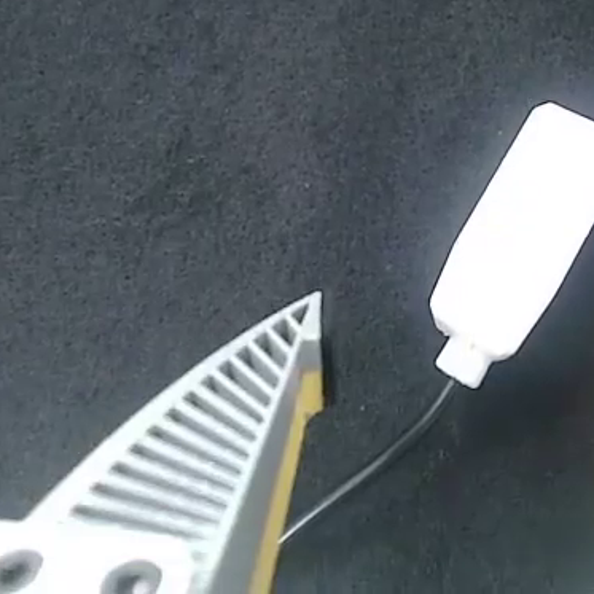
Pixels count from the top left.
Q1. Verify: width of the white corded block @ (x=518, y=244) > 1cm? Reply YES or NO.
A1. YES

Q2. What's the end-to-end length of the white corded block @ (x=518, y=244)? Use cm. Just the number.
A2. 5.5

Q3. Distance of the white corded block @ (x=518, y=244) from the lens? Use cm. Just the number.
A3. 13.3

